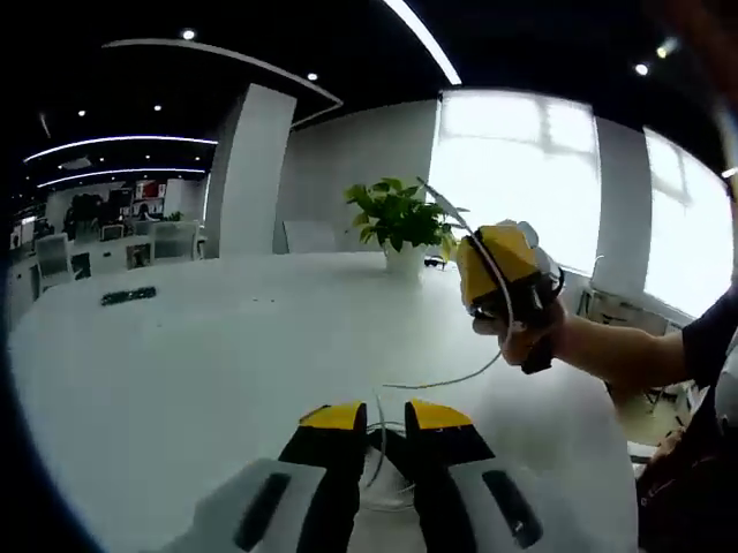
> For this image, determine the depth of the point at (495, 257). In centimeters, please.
11.1 cm
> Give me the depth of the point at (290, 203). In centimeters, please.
327.0 cm
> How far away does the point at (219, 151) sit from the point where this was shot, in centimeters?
200.2 cm
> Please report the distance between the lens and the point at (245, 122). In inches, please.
72.4 in
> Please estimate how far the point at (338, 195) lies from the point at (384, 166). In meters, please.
0.699 m
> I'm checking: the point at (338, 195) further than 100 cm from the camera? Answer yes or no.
yes
